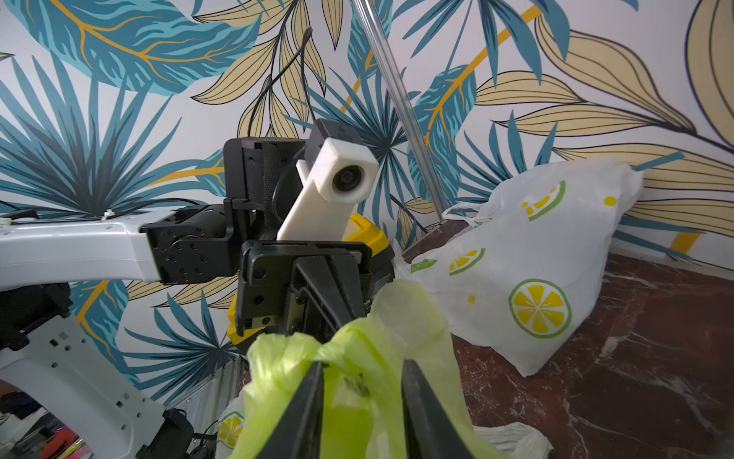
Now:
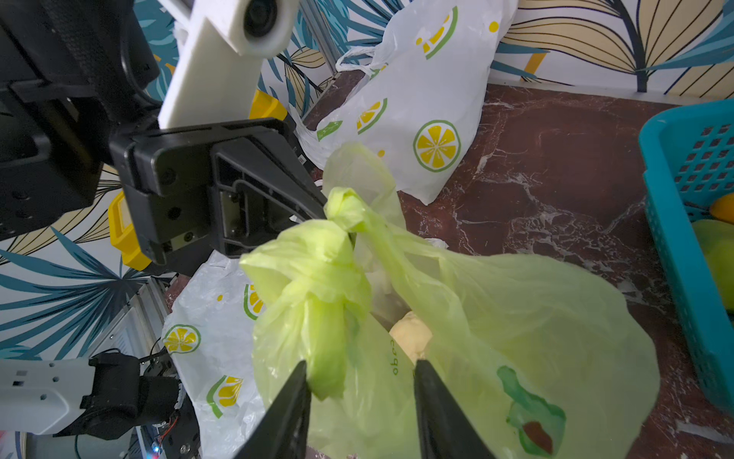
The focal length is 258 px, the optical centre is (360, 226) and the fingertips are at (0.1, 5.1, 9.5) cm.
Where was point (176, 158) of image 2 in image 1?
[270, 261]
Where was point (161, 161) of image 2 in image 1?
[258, 262]
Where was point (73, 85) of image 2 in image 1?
[258, 203]
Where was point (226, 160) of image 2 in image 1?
[300, 270]
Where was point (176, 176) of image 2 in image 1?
[265, 274]
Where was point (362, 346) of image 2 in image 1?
out of view
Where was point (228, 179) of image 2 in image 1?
[299, 285]
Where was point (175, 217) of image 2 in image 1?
[258, 303]
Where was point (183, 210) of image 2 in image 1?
[265, 299]
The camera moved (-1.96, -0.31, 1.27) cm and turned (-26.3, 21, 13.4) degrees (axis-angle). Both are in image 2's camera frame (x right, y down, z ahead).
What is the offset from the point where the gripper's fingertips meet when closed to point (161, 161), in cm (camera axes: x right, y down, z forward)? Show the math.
Match in image 1: (258, 262)
Lens distortion: small, but non-square pixels can throw off triangulation
Depth by eye ≈ 11.2 cm
Right of the camera ≈ -8.7 cm
Down from the camera ≈ -2.6 cm
From the fingertips = (right, down, depth) - fingertips = (-8.7, -2.6, 11.2) - (0.1, 5.1, 9.5) = (-8.8, -7.7, 1.7) cm
Is that point where the fingertips would close? no
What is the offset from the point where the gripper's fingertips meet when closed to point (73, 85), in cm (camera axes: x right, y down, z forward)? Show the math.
Match in image 1: (258, 203)
Lens distortion: small, but non-square pixels can throw off triangulation
Depth by eye ≈ 14.2 cm
Right of the camera ≈ -15.8 cm
Down from the camera ≈ -7.2 cm
From the fingertips = (right, down, depth) - fingertips = (-15.8, -7.2, 14.2) - (0.1, 5.1, 9.5) = (-15.9, -12.3, 4.7) cm
Is that point where the fingertips would close? no
